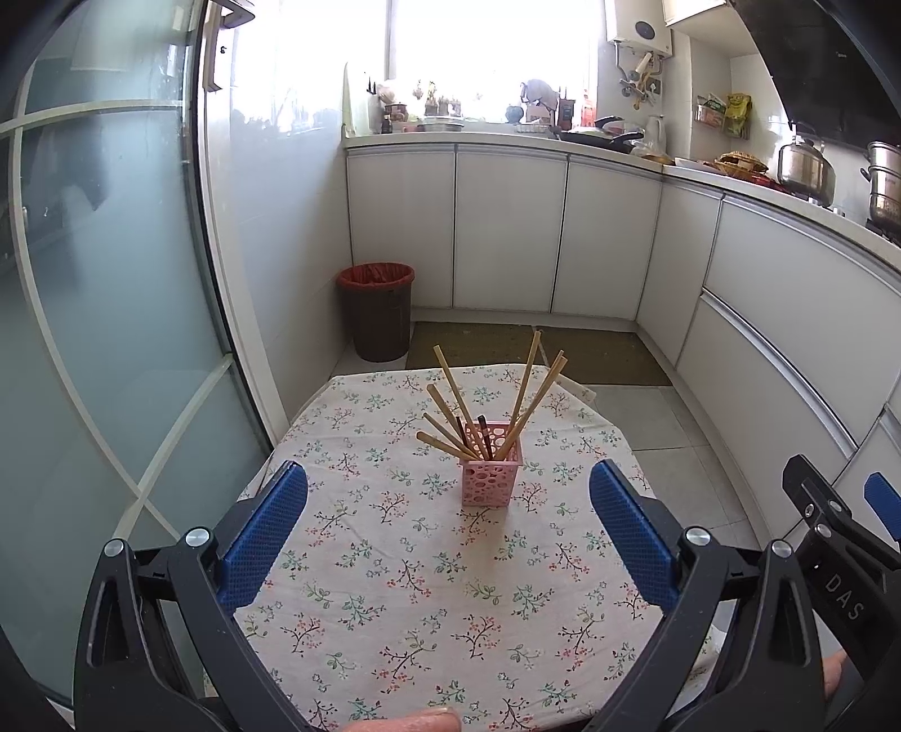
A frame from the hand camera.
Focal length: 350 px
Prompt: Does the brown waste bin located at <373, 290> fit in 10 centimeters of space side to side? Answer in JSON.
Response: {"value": false}

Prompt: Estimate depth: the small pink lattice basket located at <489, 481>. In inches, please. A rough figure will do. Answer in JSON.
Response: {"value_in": 17}

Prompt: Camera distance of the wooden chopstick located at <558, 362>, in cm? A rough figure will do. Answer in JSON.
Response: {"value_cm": 42}

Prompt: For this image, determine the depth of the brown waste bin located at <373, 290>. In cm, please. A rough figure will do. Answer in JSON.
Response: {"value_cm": 106}

